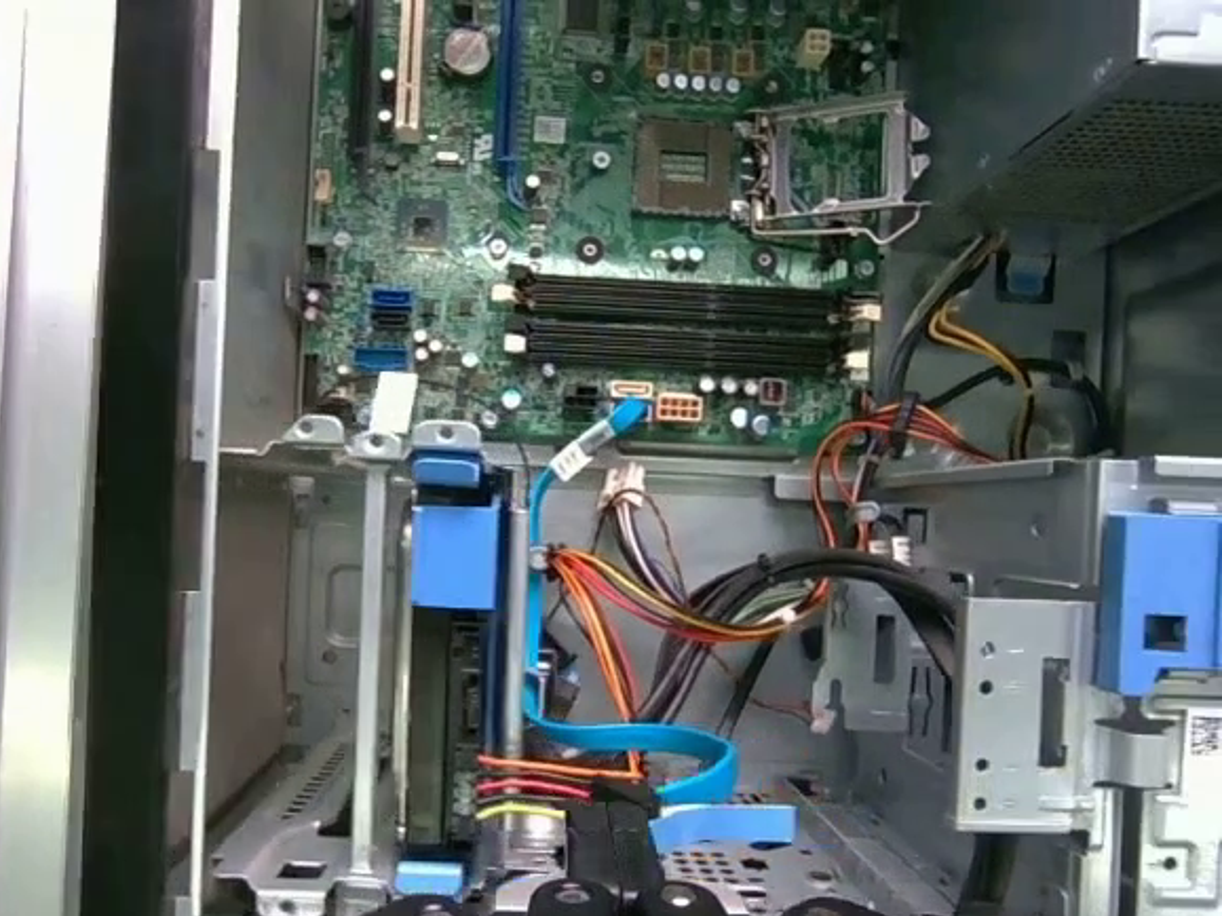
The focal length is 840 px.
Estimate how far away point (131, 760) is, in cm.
20.0
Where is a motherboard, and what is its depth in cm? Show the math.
Location: (581, 205)
Opposite edges: (309, 227), (887, 227)
Apparent size = 887 - 309 = 578 px
Physical size ≈ 24.6 cm
Distance = focal length · physical size / apparent size = 840 · 24.6 / 578 = 35.8 cm
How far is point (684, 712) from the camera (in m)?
0.372
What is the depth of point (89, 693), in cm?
20.0
